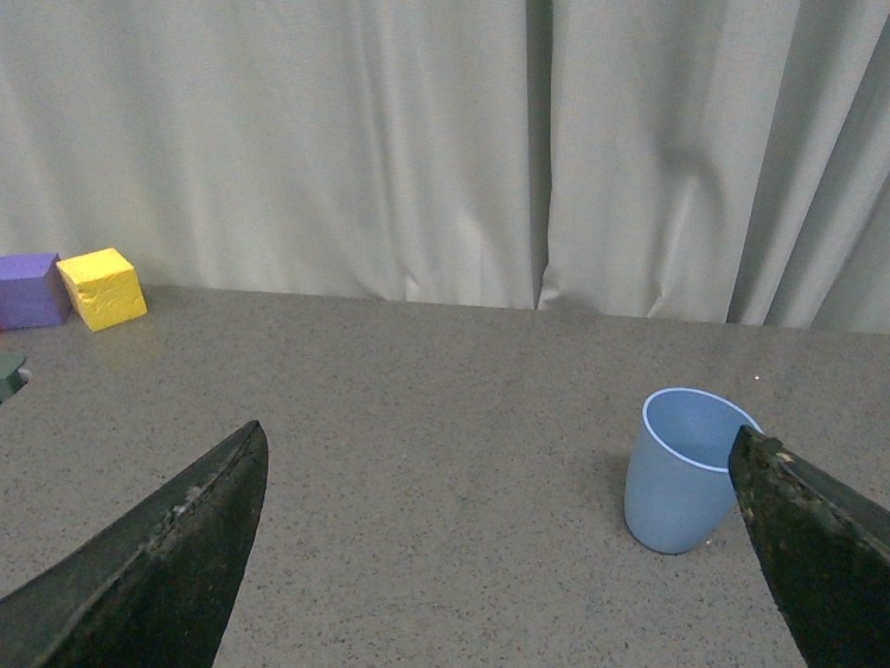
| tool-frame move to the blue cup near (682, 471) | right 13.4 centimetres, then down 16.8 centimetres, then forward 17.2 centimetres |
